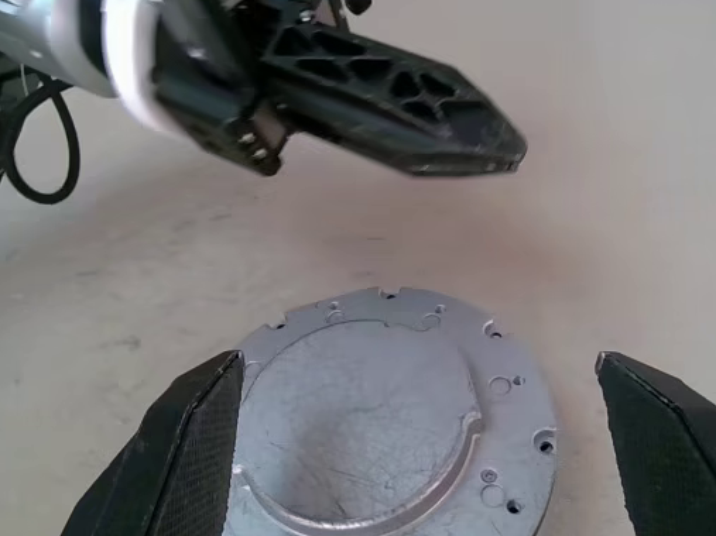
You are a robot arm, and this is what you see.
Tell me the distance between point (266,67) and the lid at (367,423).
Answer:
They're about 0.091 metres apart.
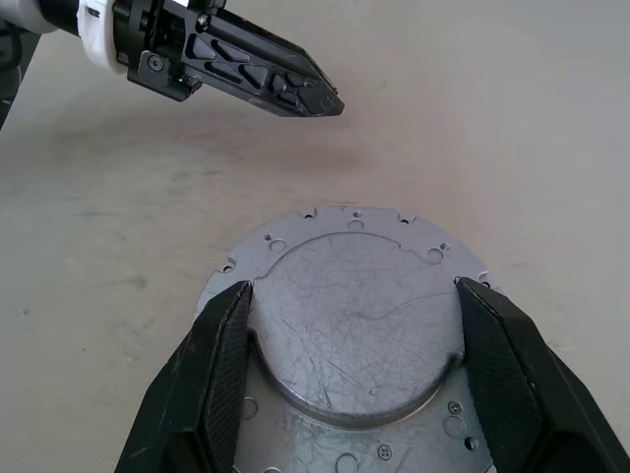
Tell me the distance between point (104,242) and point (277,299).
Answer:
They're about 0.120 metres apart.
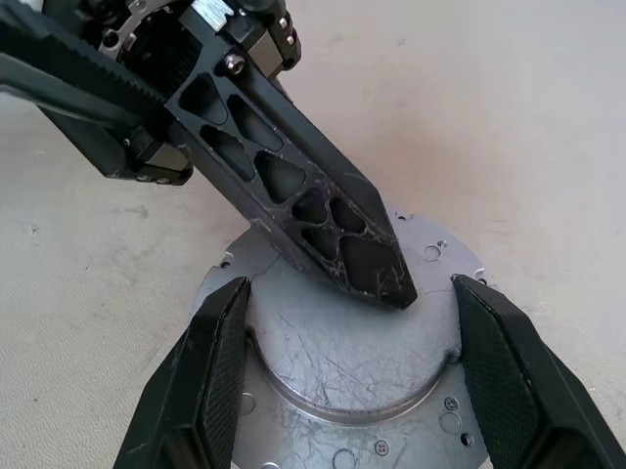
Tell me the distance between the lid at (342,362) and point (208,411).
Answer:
They're about 0.036 metres apart.
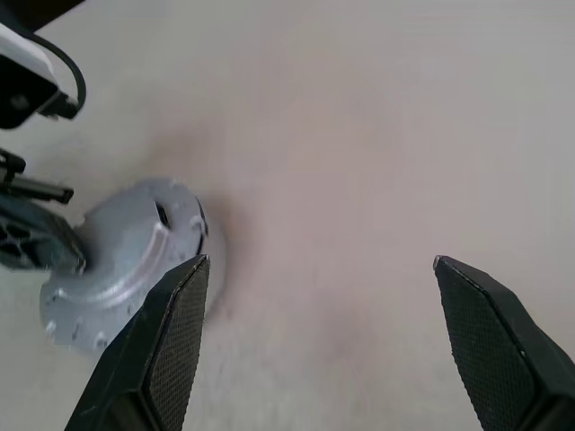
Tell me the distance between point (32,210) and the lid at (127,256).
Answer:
They're about 0.042 metres apart.
